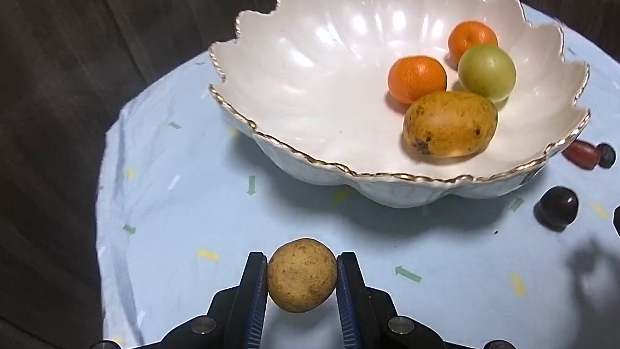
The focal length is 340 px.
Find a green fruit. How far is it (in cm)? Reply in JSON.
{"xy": [487, 71], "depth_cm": 20.9}
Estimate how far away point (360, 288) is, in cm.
9.5
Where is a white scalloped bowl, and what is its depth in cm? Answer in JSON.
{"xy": [305, 67], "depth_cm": 29.7}
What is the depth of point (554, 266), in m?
0.154
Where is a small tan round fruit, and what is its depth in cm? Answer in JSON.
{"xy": [302, 275], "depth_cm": 11.1}
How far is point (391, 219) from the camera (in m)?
0.199
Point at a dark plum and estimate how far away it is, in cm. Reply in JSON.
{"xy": [558, 205], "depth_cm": 15.9}
